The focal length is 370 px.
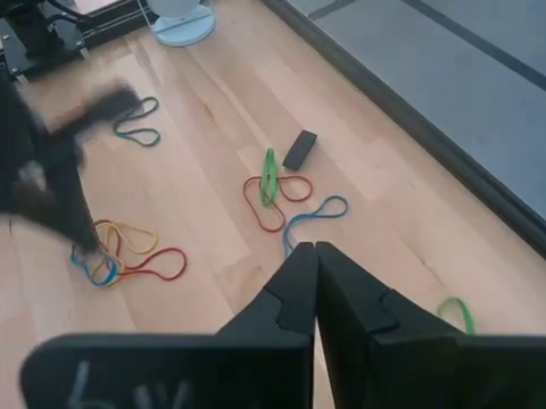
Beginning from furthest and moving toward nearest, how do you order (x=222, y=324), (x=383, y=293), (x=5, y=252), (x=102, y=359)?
(x=5, y=252) > (x=222, y=324) > (x=383, y=293) > (x=102, y=359)

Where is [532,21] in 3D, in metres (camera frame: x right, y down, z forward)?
(1.334, -0.942, 1.872)

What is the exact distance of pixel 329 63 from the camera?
1.772 feet

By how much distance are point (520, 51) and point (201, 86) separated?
73.85 inches

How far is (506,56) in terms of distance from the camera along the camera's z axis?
1.757 meters

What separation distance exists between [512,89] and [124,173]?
1.774 m

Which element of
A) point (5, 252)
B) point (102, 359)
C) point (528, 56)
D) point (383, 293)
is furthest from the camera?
point (528, 56)

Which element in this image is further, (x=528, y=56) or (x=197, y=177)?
(x=528, y=56)

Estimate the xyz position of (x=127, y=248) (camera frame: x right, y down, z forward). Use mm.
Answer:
(-163, 49, 414)

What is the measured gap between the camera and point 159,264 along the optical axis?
40.0 cm

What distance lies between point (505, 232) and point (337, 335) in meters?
0.372

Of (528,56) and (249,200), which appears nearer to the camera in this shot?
(249,200)

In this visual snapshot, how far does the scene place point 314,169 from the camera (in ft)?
1.455

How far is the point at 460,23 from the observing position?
6.318 feet

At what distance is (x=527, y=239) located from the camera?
1.206 feet

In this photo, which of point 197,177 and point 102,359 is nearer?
point 102,359

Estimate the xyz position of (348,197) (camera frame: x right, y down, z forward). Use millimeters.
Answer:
(86, -9, 419)

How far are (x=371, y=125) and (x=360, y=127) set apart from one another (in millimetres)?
15

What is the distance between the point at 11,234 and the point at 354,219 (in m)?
0.406

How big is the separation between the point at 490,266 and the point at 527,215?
0.066m

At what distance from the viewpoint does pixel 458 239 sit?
0.379m

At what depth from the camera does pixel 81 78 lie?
1.907ft

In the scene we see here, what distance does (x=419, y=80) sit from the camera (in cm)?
171.9
